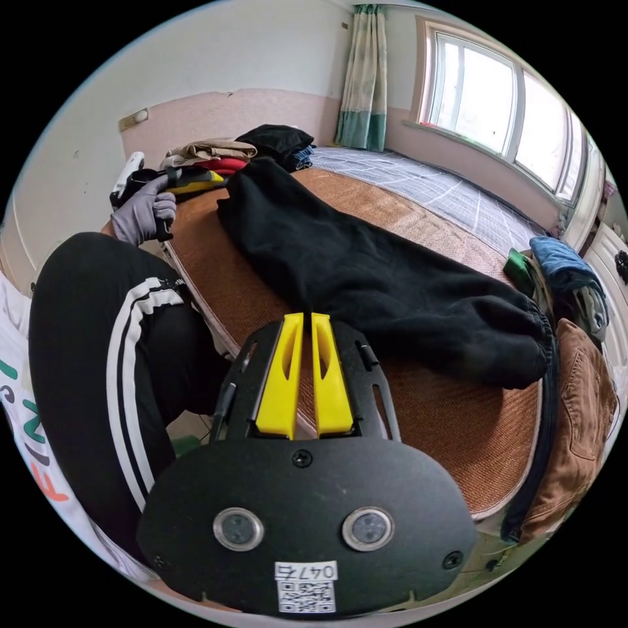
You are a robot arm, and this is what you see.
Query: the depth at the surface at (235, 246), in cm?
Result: Approx. 30.8 centimeters
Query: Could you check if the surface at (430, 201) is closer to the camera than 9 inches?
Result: No
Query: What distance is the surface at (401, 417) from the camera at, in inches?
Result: Approx. 6.7 inches
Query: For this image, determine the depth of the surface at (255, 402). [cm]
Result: Approx. 6.5 centimeters
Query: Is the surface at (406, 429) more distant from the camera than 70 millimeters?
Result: Yes
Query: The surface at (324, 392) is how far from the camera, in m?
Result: Approx. 0.072 meters
